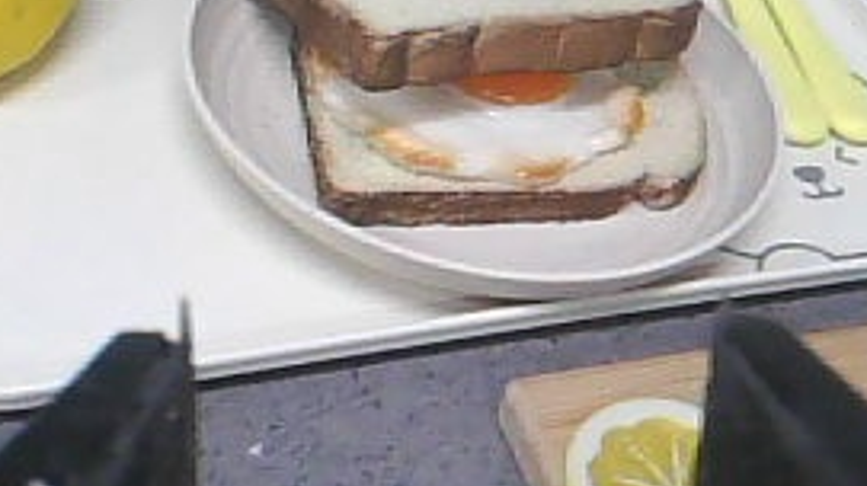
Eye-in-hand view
What would the fried egg measure tip to tip, in centimetres? Roughly is fine. Format: JSON
Answer:
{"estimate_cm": 10}
Find the real distance, not the image one, between the fried egg @ [519, 129] and the plate @ [241, 78]. Measure in centimetres. Roughly is fine. Format: JSON
Answer:
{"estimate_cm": 10}
If I'm looking through this camera, how far away is the fried egg, in centimetres? Roughly is fine. Format: JSON
Answer:
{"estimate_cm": 49}
